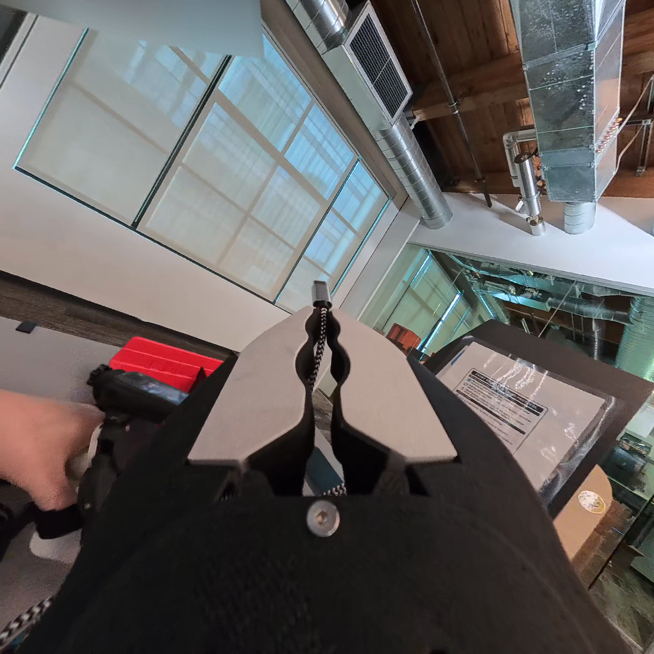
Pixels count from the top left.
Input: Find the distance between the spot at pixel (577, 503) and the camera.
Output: Somewhere near 0.35 m.
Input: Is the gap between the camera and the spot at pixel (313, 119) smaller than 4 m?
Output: Yes
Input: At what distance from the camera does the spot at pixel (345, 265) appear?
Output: 3.83 m from the camera.
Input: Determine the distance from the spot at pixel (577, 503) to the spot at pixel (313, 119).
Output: My estimate is 3.48 m.
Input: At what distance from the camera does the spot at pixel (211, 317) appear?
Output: The depth is 2.95 m.
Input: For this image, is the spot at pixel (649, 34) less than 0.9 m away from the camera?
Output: No
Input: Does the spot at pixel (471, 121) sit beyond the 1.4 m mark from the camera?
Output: Yes
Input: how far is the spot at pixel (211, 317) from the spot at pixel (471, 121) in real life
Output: ~3.40 m
